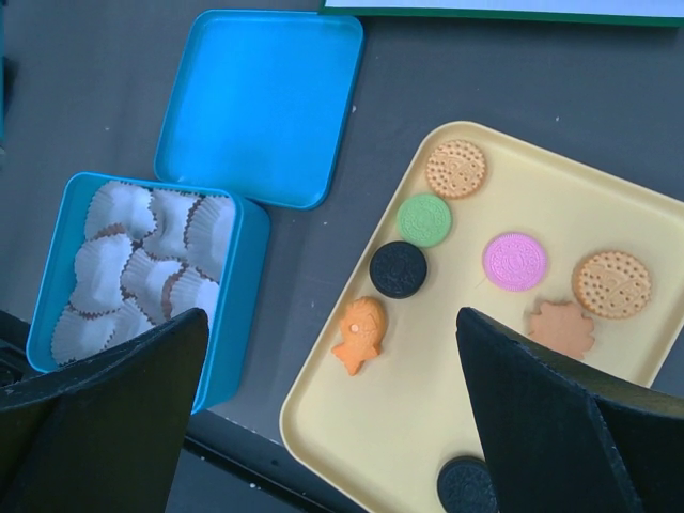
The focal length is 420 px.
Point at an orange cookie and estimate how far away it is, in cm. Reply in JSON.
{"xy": [611, 282], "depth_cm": 29.5}
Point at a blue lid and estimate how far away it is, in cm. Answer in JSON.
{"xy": [258, 109], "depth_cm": 40.2}
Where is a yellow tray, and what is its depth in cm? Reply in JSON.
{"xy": [376, 432], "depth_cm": 33.3}
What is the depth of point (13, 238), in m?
0.469
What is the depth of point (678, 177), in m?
0.300
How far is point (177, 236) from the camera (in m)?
0.380
